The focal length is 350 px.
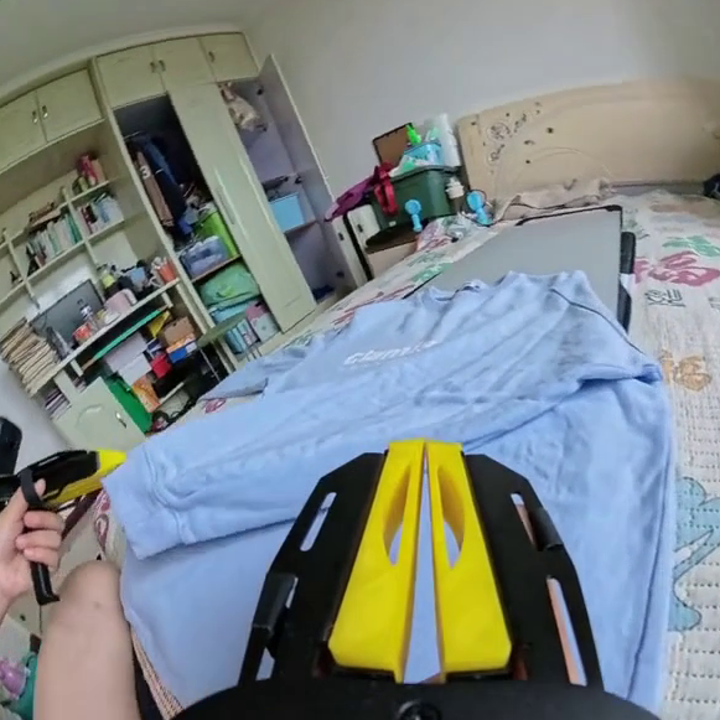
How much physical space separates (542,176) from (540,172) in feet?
0.169

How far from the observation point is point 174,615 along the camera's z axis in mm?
581

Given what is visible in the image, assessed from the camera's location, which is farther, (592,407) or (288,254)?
(288,254)

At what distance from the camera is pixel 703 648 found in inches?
6.84

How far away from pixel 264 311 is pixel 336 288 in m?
1.501

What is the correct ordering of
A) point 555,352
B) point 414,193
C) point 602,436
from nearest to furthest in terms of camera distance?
point 602,436 → point 555,352 → point 414,193

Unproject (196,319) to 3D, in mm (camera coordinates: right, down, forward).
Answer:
(-2584, -739, 5483)

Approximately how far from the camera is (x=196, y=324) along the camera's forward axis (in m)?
5.547

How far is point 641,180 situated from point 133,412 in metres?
7.609

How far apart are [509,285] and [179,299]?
545.2 cm

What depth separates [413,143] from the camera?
4602 mm

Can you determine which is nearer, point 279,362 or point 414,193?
point 279,362

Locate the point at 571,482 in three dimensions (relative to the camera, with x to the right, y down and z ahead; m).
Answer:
(0.324, 0.175, 0.452)

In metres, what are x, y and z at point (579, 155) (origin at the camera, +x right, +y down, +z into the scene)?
(2.429, -2.669, 3.508)

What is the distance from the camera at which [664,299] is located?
2.846ft

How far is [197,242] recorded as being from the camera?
5.677 metres

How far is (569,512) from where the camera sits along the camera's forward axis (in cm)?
41.1

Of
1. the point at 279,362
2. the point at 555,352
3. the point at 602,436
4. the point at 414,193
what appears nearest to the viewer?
the point at 602,436

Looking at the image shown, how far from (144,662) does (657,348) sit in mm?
1456

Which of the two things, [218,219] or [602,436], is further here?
[218,219]

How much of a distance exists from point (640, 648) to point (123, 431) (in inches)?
238.00

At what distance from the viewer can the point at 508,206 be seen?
3.589 m

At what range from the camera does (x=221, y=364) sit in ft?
18.338
